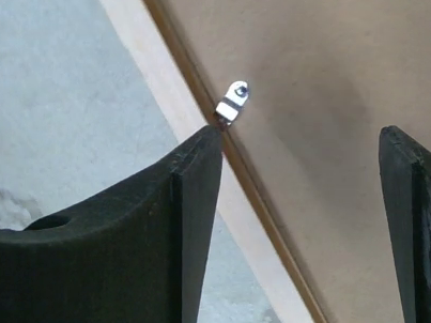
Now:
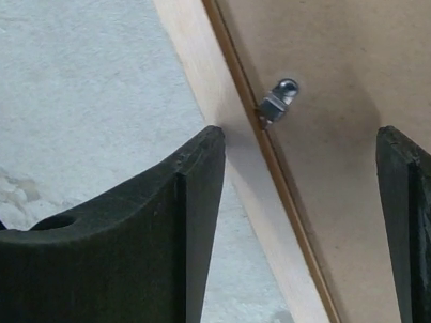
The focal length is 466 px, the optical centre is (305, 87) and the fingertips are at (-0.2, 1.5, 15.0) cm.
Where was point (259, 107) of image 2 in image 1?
[217, 111]
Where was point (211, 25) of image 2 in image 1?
[164, 40]
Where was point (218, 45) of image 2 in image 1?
[172, 58]
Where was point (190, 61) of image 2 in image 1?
[151, 75]
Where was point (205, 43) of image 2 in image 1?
[161, 57]
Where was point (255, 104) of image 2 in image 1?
[213, 108]
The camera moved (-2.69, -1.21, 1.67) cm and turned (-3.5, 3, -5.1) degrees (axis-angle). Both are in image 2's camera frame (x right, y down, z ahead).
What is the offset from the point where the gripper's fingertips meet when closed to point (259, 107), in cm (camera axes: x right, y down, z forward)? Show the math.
Same point in image 1: (217, 111)
Lens distortion: small
Corrected for the turn = (217, 111) rotated by (3.5, -3, 5.1) degrees = (191, 74)
Disparity in x = 191 - 259 = -68 px
Pixels from centre = 191 - 305 = -114 px
Depth = (focal length * move right - pixels from centre * move ahead) / disparity = (466 * (-2.69) - (-114) * 1.67) / (-68) = (-1253.54 - (-190.38)) / (-68) = -1063.16 / (-68) = 15.6 cm
Right of the camera = (x - centre x) * depth / focal length = (259 - 305) * 15.6 / 466 = -1.5 cm
Down from the camera = (y - centre y) * depth / focal length = (107 - 87) * 15.6 / 466 = 0.7 cm
From the fingertips = (right, down, depth) - fingertips = (-1.5, 0.7, 15.6) - (-0.2, 1.5, 15.0) = (-1.3, -0.8, 0.6) cm
If I closed now, would that point be between the fingertips? maybe
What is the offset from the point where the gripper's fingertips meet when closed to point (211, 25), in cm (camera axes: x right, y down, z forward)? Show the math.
Same point in image 1: (164, 40)
Lens distortion: small
Corrected for the turn = (164, 40) rotated by (3.5, -3, 5.1) degrees = (142, -4)
Disparity in x = 142 - 211 = -69 px
Pixels from centre = 142 - 305 = -163 px
Depth = (focal length * move right - pixels from centre * move ahead) / disparity = (466 * (-2.69) - (-163) * 1.67) / (-69) = (-1253.54 - (-272.21)) / (-69) = -981.33 / (-69) = 14.2 cm
Right of the camera = (x - centre x) * depth / focal length = (211 - 305) * 14.2 / 466 = -2.9 cm
Down from the camera = (y - centre y) * depth / focal length = (25 - 87) * 14.2 / 466 = -1.9 cm
From the fingertips = (right, down, depth) - fingertips = (-2.9, -1.9, 14.2) - (-0.2, 1.5, 15.0) = (-2.7, -3.4, -0.8) cm
If I closed now, would that point be between the fingertips? no
